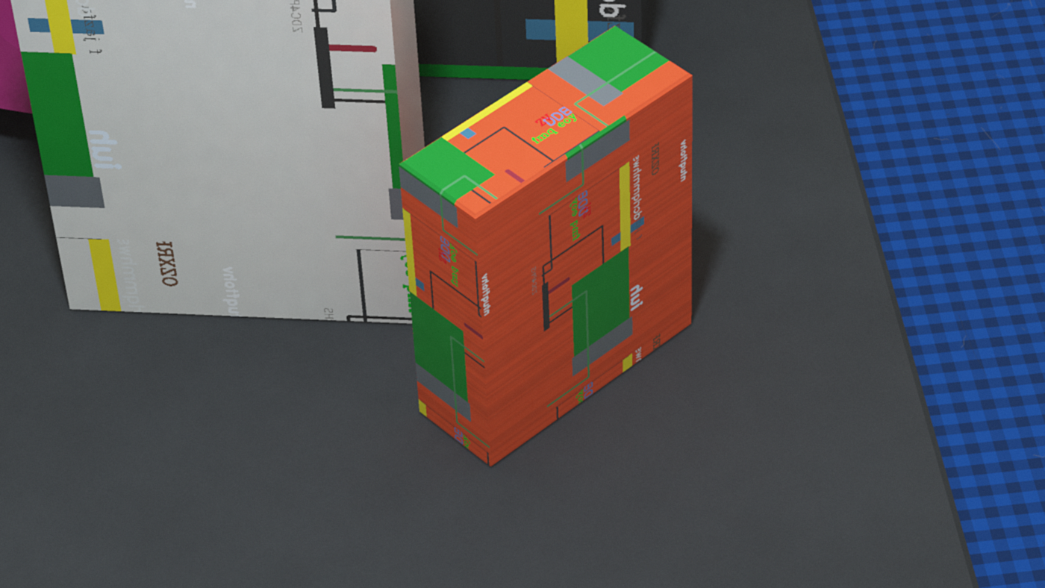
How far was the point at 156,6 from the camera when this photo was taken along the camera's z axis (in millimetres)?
787

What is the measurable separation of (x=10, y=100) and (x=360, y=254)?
5.08 inches

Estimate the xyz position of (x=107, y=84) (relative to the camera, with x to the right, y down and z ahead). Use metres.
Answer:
(-0.106, -0.054, 0.807)

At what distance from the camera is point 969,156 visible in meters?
1.97

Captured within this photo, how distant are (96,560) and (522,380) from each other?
11.8 centimetres

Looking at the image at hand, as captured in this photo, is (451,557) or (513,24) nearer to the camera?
(451,557)

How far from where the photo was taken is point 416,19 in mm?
916

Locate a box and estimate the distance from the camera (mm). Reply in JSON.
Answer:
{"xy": [550, 242], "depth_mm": 785}

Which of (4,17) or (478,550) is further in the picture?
(4,17)

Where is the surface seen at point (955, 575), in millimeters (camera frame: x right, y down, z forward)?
(108, 70, 789)

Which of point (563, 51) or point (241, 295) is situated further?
point (563, 51)

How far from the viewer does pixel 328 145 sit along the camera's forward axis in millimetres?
814

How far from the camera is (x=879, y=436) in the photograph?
2.701ft

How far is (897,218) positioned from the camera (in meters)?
1.94

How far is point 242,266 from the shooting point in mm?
848

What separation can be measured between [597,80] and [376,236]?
0.271ft

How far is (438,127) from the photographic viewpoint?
916 mm

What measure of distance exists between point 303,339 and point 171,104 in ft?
0.27
